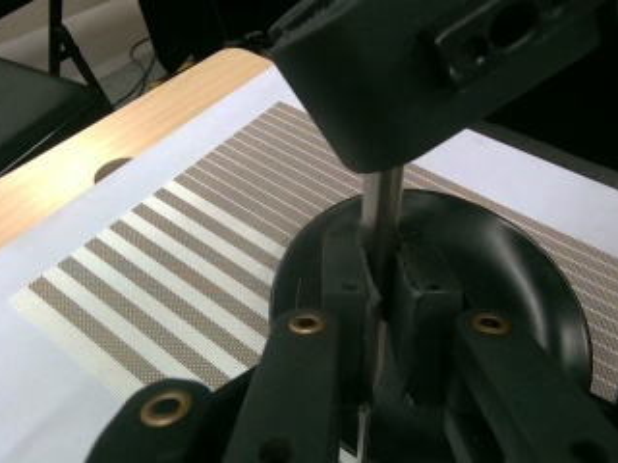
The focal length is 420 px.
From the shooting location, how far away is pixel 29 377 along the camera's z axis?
27.1 centimetres

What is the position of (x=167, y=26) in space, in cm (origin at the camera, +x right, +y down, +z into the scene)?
(-46.8, -68.2, 141.3)

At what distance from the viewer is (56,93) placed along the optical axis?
87.2cm

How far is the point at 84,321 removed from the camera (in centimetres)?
29.5

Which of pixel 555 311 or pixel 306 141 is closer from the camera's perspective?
pixel 555 311

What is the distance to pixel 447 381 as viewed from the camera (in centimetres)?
7.5

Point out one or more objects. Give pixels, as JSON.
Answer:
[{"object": "thin metal shaft", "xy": [381, 207]}]

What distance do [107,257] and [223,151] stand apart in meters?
0.142

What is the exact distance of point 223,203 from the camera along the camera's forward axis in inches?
14.30

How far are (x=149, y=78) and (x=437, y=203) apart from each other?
5.395 feet

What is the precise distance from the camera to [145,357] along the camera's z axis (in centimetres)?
27.9

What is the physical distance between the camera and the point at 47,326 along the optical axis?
292 mm

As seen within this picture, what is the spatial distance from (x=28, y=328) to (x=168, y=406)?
0.289 meters

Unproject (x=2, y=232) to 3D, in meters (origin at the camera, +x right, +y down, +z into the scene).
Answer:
(-0.256, 0.001, 0.366)

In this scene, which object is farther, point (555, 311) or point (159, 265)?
point (159, 265)

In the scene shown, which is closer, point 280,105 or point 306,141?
point 306,141

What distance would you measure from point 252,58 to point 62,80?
0.583m

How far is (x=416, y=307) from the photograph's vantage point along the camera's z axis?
7.5 centimetres
